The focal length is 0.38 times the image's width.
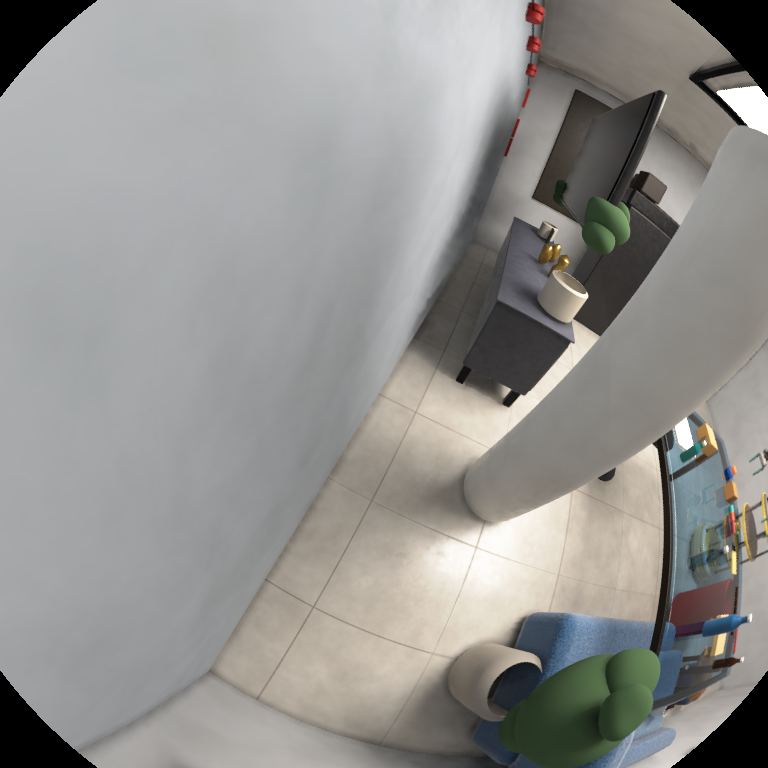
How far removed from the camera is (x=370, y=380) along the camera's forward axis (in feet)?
4.194

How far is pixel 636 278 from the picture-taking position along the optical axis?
7.020 feet

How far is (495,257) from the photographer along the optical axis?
3391 mm

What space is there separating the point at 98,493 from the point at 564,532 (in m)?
1.995

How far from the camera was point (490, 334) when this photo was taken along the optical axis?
1.512 meters

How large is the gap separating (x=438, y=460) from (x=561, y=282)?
116.3 centimetres

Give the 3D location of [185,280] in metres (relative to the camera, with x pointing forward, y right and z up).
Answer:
(0.198, -0.172, 0.090)

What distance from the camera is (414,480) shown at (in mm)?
1448

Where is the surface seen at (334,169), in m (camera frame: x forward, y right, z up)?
(0.301, -0.065, 0.280)

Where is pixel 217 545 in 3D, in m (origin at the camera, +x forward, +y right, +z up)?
(0.462, -0.343, -0.333)

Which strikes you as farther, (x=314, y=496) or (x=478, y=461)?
(x=478, y=461)

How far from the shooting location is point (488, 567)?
1208 millimetres

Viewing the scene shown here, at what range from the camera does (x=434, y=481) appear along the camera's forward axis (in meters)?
1.463

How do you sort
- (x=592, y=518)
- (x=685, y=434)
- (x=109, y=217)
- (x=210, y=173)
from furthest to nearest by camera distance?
(x=592, y=518), (x=685, y=434), (x=210, y=173), (x=109, y=217)

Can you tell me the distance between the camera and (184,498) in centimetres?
31.4

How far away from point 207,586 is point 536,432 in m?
1.107

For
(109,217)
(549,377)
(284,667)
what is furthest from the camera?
(549,377)

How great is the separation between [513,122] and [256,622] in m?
4.246

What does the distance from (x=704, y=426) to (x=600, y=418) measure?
5.240 feet

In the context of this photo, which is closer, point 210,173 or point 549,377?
point 210,173

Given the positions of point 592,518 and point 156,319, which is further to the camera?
point 592,518

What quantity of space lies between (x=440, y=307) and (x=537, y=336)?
1.144 metres

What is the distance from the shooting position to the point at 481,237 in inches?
135.63
